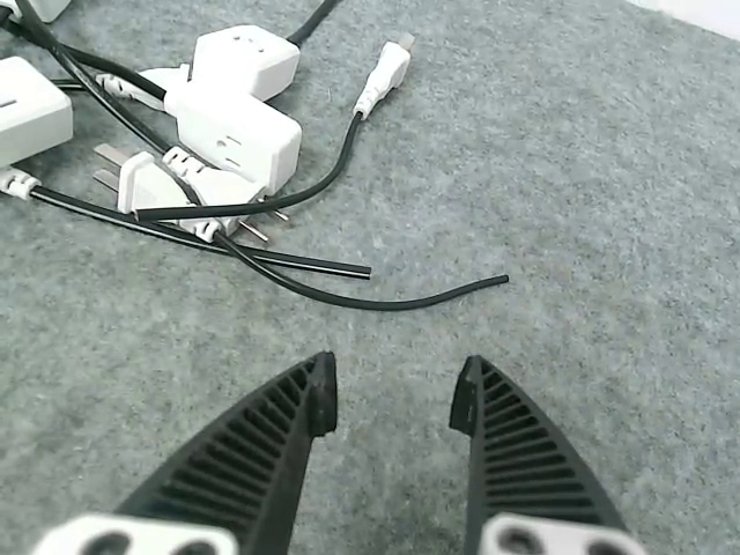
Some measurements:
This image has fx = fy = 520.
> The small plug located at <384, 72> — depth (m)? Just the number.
0.255
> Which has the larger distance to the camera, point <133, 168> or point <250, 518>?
point <133, 168>
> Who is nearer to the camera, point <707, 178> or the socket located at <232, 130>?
socket located at <232, 130>
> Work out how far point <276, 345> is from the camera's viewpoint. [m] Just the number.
0.185
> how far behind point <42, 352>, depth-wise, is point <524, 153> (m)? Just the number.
0.090
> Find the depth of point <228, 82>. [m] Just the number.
0.216
